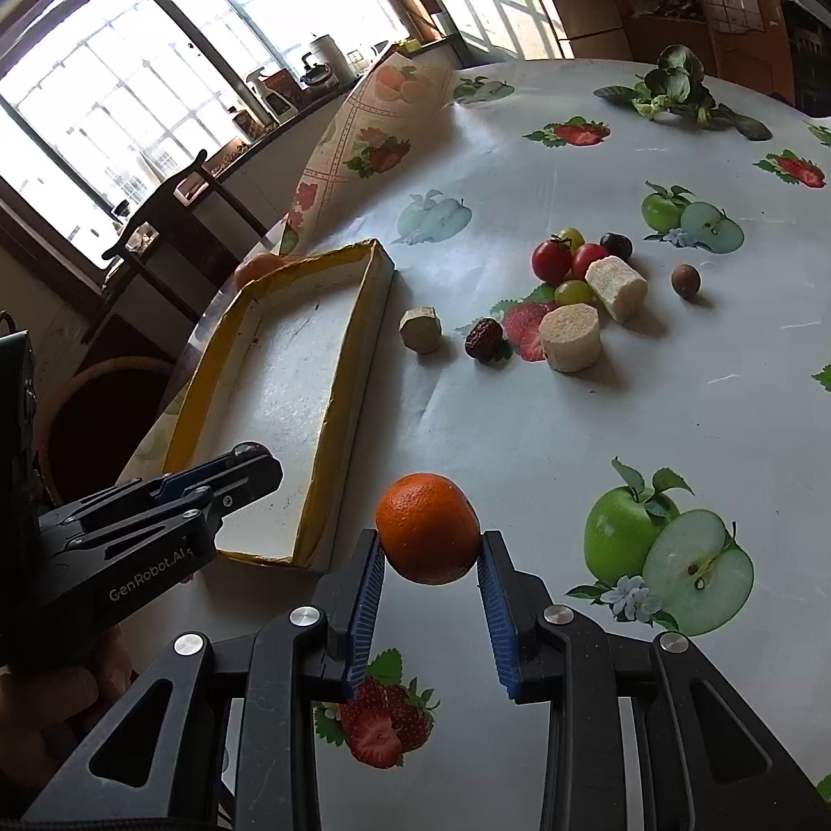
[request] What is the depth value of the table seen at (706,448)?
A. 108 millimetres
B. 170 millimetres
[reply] B
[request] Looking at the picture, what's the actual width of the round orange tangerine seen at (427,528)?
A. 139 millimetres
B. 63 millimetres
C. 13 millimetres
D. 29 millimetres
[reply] D
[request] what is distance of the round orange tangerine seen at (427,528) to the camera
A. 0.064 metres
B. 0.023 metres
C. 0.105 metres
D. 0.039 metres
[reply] C
